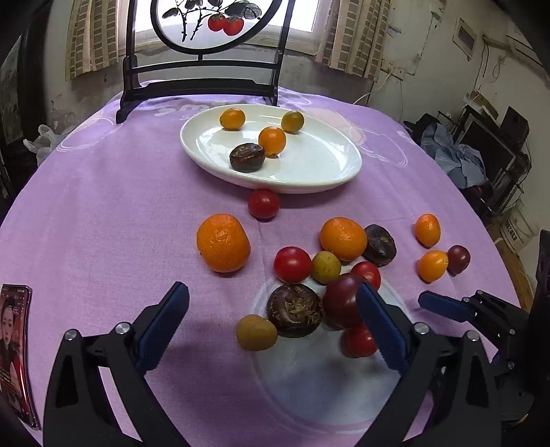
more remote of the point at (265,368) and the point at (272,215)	the point at (272,215)
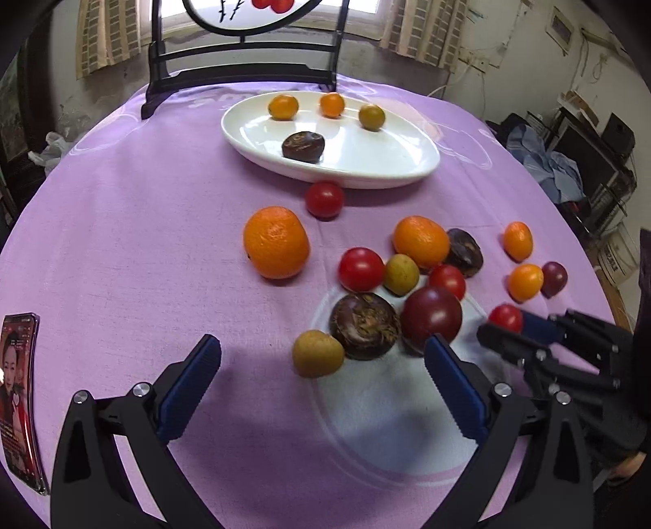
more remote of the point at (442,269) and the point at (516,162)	the point at (516,162)
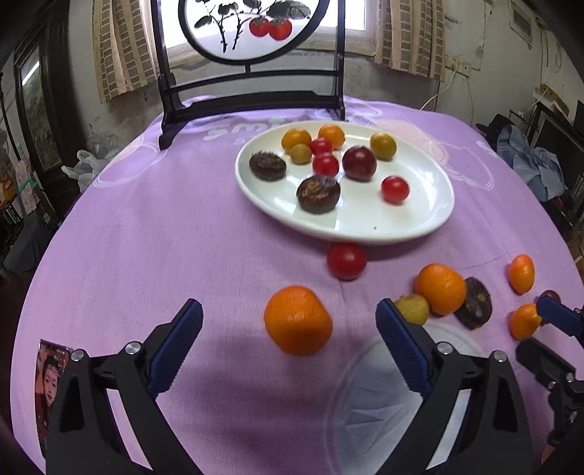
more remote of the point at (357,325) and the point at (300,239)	the point at (300,239)
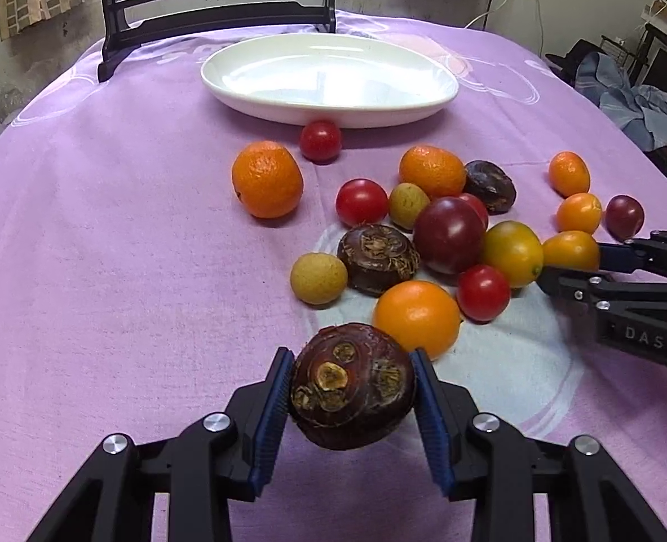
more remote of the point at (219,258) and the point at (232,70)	the point at (232,70)
